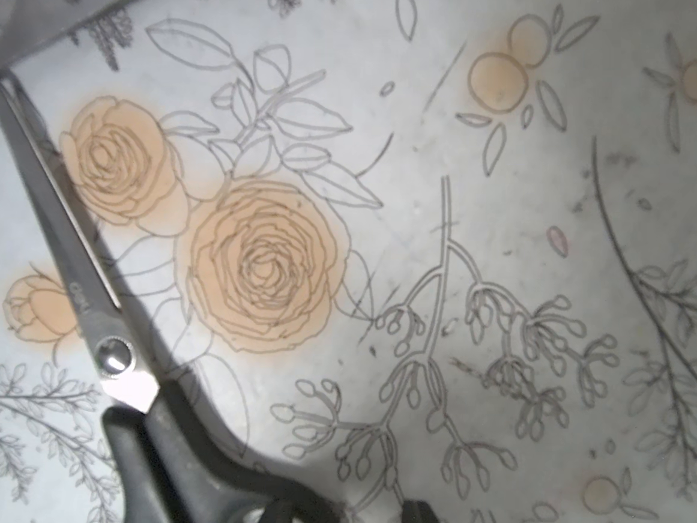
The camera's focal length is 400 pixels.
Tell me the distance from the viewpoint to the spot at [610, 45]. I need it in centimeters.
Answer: 8.9 centimeters
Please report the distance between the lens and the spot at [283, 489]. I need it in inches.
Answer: 3.8 inches
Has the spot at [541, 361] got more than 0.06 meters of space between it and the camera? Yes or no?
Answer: yes
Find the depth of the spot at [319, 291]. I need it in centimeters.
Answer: 9.5 centimeters
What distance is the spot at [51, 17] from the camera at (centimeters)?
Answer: 9.2 centimeters
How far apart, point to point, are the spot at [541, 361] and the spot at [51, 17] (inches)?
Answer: 5.2 inches
